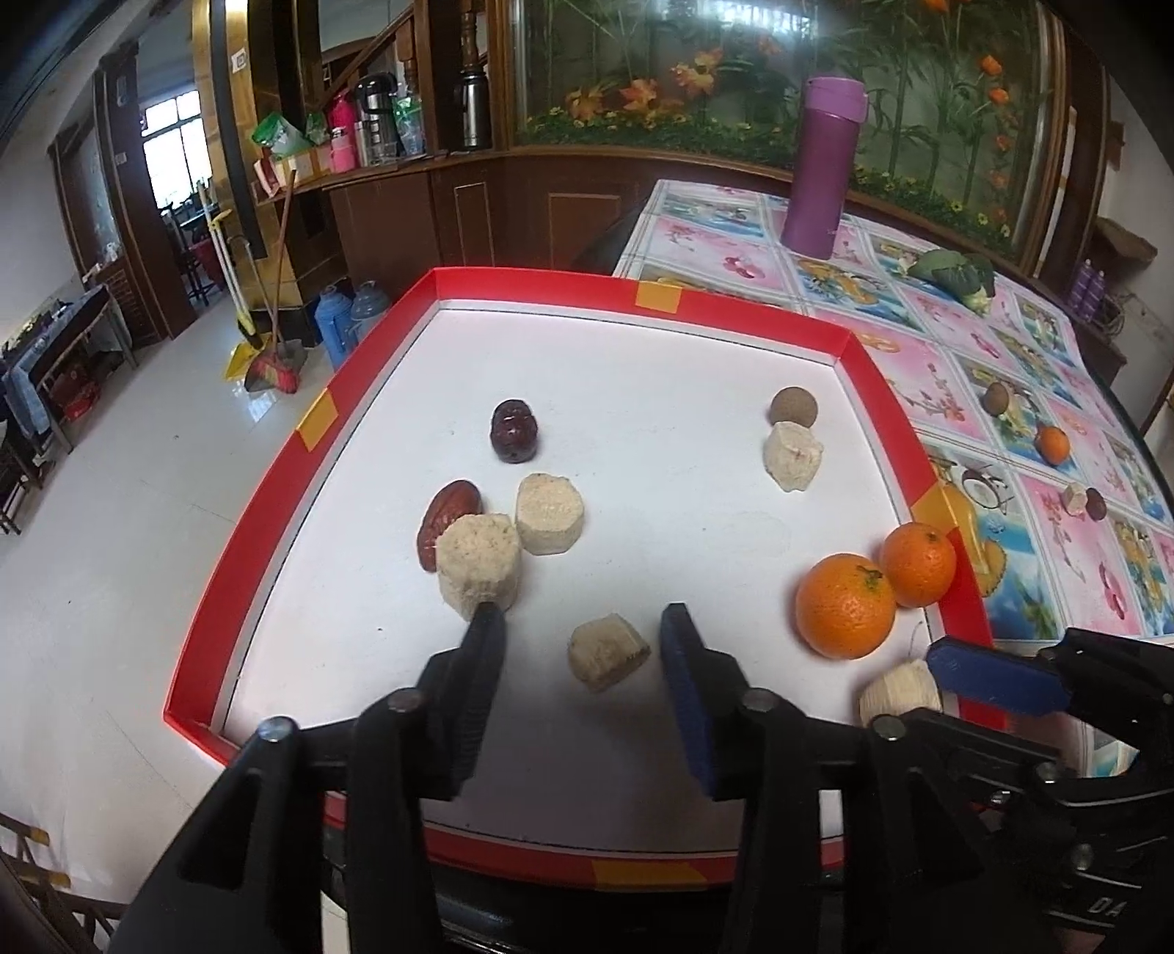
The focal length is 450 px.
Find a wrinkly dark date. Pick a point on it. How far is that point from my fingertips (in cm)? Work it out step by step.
Where the fingertips would meet: at (581, 615), depth ≈ 13.1 cm
Wrinkly dark date: at (515, 430), depth ≈ 16.5 cm
Forward = object depth - fingertip depth = 16.5 - 13.1 = 3.4 cm
Right of the fingertips ≈ -2.5 cm
Down from the fingertips ≈ -5.9 cm
Total distance = sqrt(forward^2 + right^2 + down^2) = sqrt(3.4^2 + (-2.5)^2 + (-5.9)^2) = 7.3 cm
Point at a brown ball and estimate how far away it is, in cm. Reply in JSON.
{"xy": [793, 406], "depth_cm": 18.9}
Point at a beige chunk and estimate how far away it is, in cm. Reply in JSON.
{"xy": [608, 652], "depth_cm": 11.1}
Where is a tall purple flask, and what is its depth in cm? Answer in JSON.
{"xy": [825, 166], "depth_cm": 32.3}
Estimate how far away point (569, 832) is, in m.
0.096
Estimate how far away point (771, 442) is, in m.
0.179
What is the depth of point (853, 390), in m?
0.227
